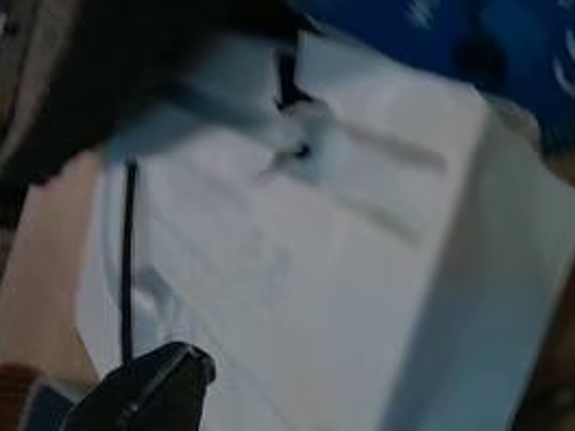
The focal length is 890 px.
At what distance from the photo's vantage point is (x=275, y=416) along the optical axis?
0.164 meters

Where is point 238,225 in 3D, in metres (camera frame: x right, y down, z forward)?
(-0.011, 0.002, 0.203)

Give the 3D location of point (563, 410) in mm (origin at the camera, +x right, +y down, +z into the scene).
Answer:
(46, 33, 144)

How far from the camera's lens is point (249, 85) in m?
0.204

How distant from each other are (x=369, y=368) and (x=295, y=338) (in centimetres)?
2.9

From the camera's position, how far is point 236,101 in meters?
0.211

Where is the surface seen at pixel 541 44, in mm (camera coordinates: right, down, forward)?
(45, -30, 153)

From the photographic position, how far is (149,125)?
261 mm

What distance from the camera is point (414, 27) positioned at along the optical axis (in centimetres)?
16.5

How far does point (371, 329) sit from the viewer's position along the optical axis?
0.142 meters

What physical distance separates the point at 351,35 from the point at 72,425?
0.362ft

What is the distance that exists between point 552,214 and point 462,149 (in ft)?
0.057

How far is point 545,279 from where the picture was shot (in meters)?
0.136

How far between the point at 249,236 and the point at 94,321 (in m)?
0.104

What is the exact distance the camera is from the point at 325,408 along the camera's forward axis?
150 millimetres

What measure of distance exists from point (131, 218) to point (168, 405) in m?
0.173

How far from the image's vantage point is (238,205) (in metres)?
0.205

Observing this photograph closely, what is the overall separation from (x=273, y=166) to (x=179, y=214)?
0.052 metres
